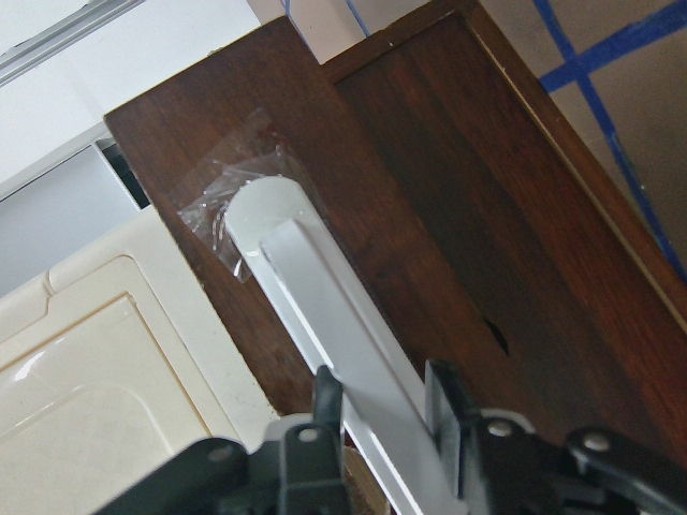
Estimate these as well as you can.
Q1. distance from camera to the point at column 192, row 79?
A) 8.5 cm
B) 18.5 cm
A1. B

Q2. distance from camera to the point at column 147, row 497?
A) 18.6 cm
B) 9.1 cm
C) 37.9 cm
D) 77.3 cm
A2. B

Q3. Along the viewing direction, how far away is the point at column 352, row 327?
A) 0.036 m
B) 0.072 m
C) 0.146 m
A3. C

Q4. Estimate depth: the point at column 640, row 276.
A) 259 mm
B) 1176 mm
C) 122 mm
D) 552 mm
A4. A

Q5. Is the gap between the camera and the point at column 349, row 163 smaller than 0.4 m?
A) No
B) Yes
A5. B

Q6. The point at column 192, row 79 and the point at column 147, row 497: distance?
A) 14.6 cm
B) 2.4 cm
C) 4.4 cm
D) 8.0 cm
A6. A

